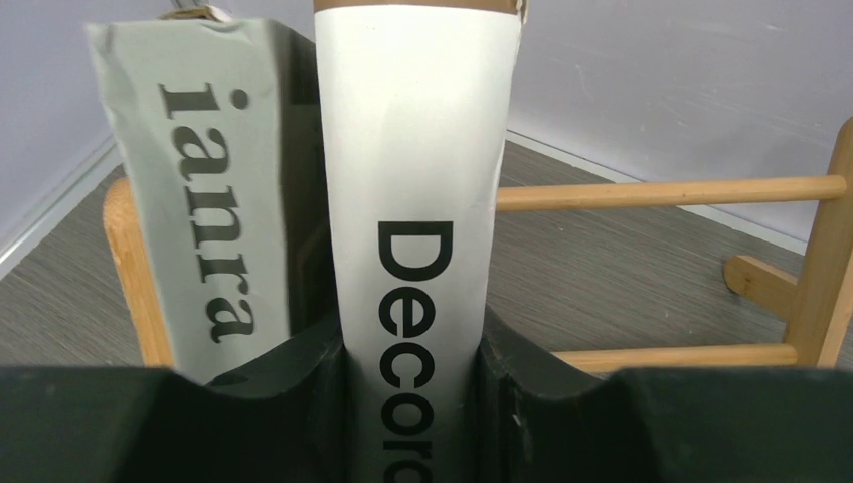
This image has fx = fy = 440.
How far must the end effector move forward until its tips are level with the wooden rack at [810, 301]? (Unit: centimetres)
6.8cm

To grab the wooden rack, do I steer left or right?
right

